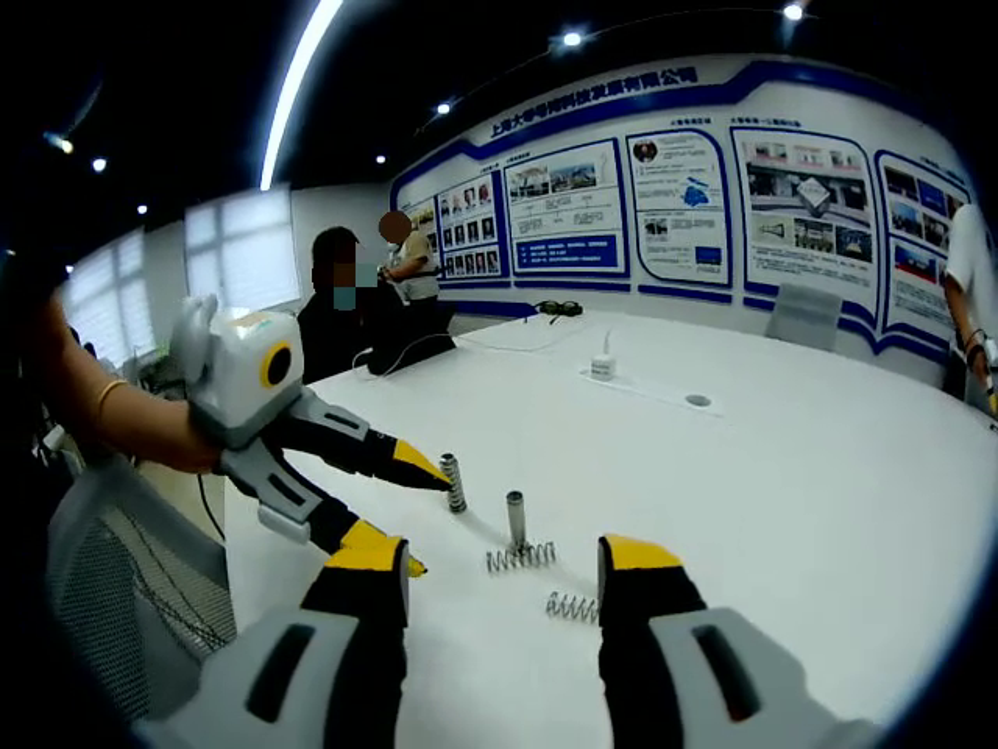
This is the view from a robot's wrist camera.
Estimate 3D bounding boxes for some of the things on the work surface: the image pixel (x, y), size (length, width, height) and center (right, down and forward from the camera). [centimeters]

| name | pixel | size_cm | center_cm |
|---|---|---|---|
| metal cylinder | [515, 501] | [1.1, 0.9, 5.8] | [1.3, 11.0, 21.9] |

